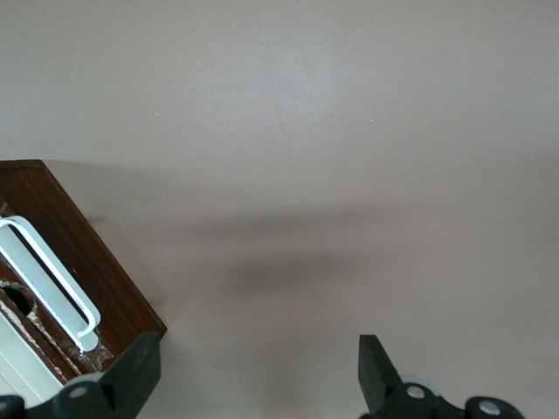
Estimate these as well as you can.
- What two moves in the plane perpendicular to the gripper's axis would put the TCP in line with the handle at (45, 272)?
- 27.7 cm left, 6.1 cm down.
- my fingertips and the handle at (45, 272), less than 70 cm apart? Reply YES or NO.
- YES.
